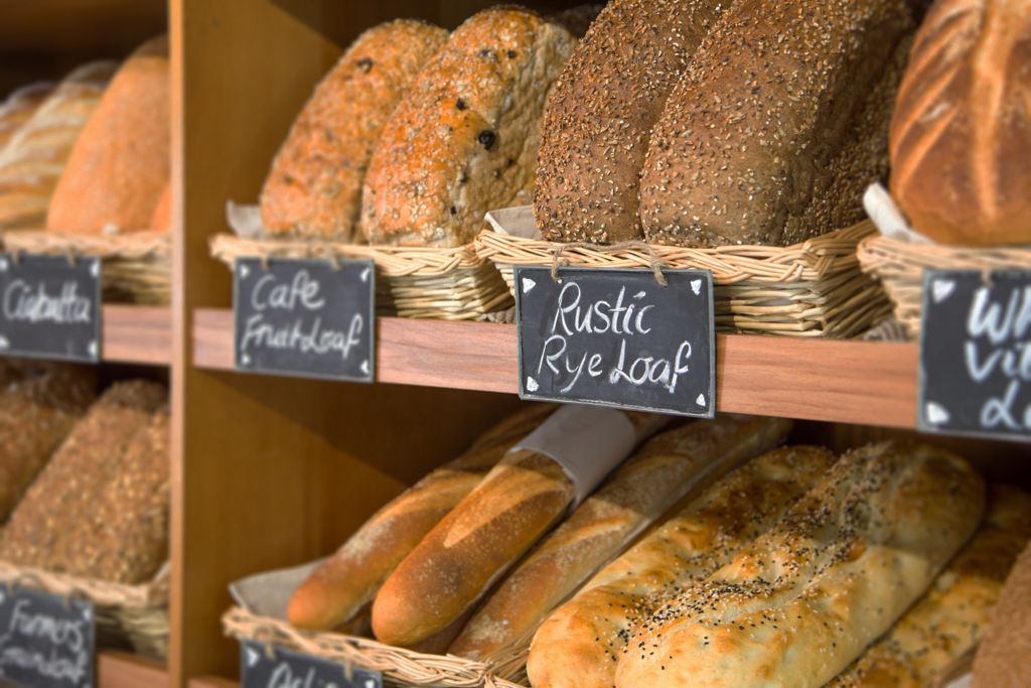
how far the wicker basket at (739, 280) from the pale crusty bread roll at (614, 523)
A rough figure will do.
about 11 inches
